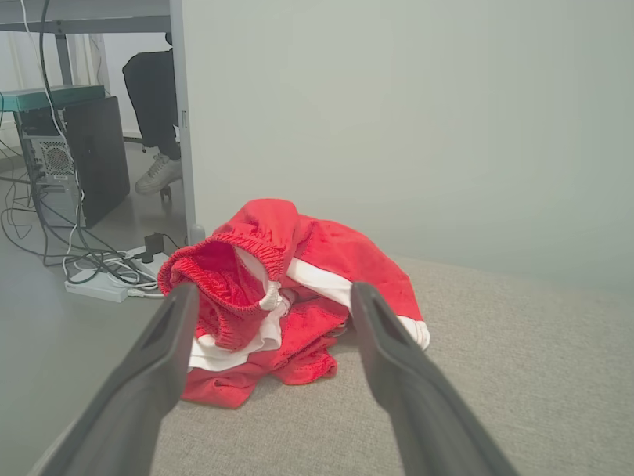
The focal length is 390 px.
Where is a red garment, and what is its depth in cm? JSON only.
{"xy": [275, 268], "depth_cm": 25.6}
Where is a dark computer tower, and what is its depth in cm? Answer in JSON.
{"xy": [90, 118], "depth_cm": 152.6}
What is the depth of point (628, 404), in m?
0.281
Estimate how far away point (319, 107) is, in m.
0.739
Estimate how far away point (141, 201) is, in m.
1.941
